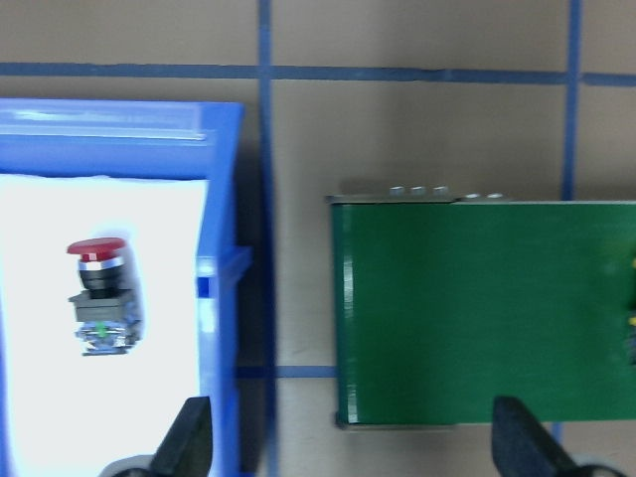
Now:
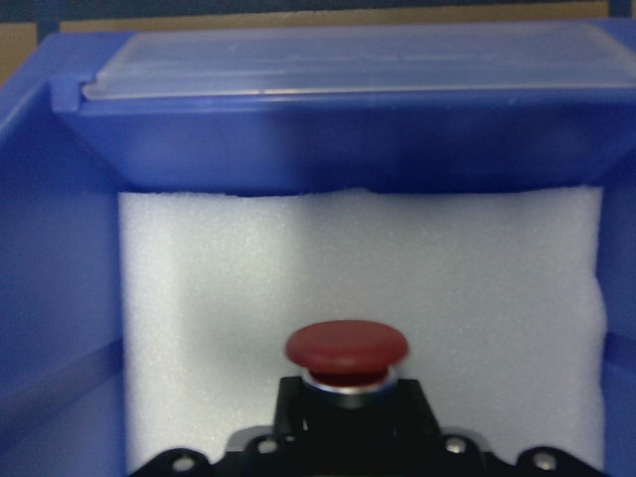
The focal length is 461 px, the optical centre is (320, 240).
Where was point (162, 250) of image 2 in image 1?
[11, 202]
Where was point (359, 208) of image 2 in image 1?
[107, 184]
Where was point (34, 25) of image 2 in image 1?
out of view
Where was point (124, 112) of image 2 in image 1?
out of view
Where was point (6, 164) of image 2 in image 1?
out of view
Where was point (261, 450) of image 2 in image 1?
on the gripper
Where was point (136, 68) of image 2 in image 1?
out of view
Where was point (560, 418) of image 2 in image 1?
hidden
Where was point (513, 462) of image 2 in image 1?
on the gripper
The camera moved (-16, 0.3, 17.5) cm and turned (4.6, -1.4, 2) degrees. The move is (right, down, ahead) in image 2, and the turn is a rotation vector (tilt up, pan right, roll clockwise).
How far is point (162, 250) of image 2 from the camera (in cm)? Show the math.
Match in image 1: (11, 202)
Lens distortion: small
With the camera's turn undone = (11, 202) rotated by (-4.6, 1.4, -2) degrees = (27, 250)
Disparity in x = 27 − 162 = -135 px
Pixels from centre = 27 − 320 = -293 px
Depth = (focal length × move right − pixels from centre × move ahead) ÷ disparity = (461 × (-16) − (-293) × 17.5) ÷ (-135) = (-7376 − (-5127.5)) ÷ (-135) = -2248.5 ÷ (-135) = 16.7 cm
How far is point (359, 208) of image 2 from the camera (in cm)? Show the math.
Match in image 1: (107, 184)
Lens distortion: small
With the camera's turn undone = (107, 184) rotated by (-4.6, 1.4, -2) degrees = (121, 229)
Disparity in x = 121 − 359 = -238 px
Pixels from centre = 121 − 320 = -199 px
Depth = (focal length × move right − pixels from centre × move ahead) ÷ disparity = (461 × (-16) − (-199) × 17.5) ÷ (-238) = (-7376 − (-3482.5)) ÷ (-238) = -3893.5 ÷ (-238) = 16.4 cm
